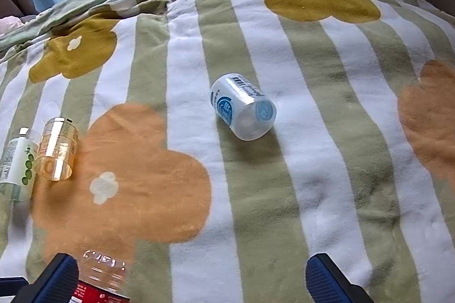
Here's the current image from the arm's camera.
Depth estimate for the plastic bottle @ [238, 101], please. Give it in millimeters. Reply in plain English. The estimated depth of the plastic bottle @ [238, 101] from the camera is 291 mm.
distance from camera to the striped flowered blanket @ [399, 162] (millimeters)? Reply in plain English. The striped flowered blanket @ [399, 162] appears at a camera distance of 265 mm.
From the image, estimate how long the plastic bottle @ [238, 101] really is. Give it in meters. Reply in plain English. In real life, the plastic bottle @ [238, 101] is about 0.090 m long.
